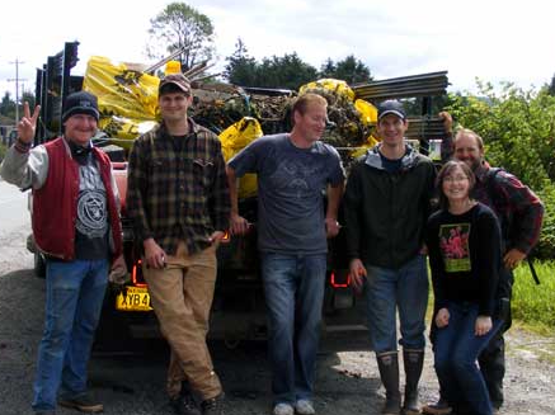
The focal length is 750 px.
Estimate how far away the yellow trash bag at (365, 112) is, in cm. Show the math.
Endpoints: (359, 98), (373, 125)
Real span ≈ 25.5 cm
Span in pixels = √((373 − 359)² + (125 − 98)²) = 30 px
Depth = focal length × real span ÷ span in pixels = 750 × 25.5 ÷ 30 = 637.5 cm
